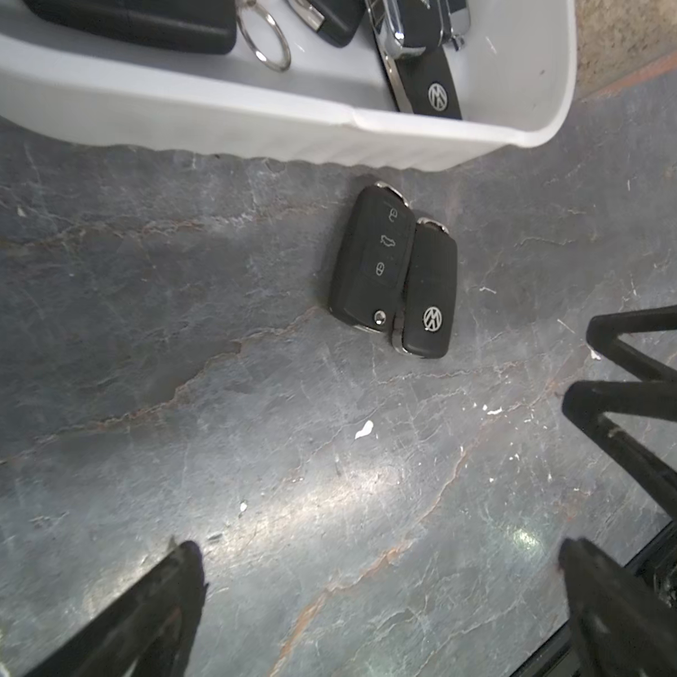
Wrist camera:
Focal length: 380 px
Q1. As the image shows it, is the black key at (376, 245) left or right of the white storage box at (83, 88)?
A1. Right

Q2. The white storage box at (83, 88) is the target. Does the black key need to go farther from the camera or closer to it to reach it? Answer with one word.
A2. Closer

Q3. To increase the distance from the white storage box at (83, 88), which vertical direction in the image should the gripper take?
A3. Down

